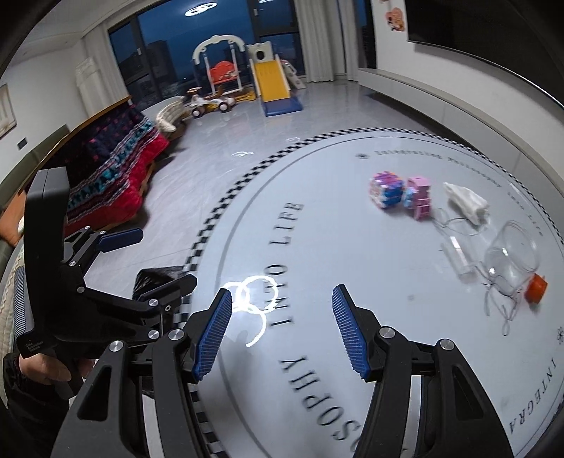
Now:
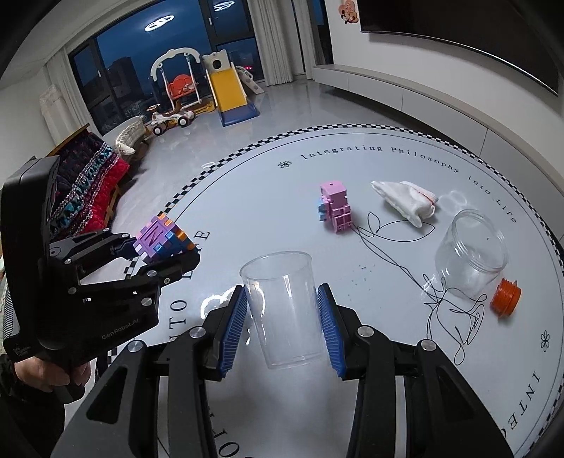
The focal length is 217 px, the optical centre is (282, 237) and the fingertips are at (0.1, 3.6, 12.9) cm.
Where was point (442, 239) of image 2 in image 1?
[493, 239]
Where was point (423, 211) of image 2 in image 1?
[480, 213]
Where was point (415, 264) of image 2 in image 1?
[474, 253]
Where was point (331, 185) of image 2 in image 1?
[417, 179]
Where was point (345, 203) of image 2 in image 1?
[426, 196]
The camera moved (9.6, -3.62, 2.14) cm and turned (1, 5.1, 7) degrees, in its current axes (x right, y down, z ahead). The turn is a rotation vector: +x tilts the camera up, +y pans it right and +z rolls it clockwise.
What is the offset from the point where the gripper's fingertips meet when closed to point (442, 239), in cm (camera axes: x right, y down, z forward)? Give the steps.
In image 1: (493, 239)
Lens distortion: too large to triangulate
Depth ≈ 22.3 cm
Right of the camera ≈ 20.6 cm
Down from the camera ≈ 0.3 cm
From the fingertips = (right, down, depth) − fingertips = (20.6, 0.3, 22.3) − (0.1, 3.6, 12.9) = (20.5, -3.3, 9.4) cm
Between the fingers? no
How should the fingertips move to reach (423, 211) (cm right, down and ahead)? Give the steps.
In image 1: (480, 213)
Lens distortion: too large to triangulate
Depth ≈ 22.8 cm
Right of the camera ≈ 17.6 cm
Down from the camera ≈ -3.2 cm
From the fingertips = (right, down, depth) − fingertips = (17.6, -3.2, 22.8) − (0.1, 3.6, 12.9) = (17.5, -6.8, 9.9) cm
Between the fingers? no
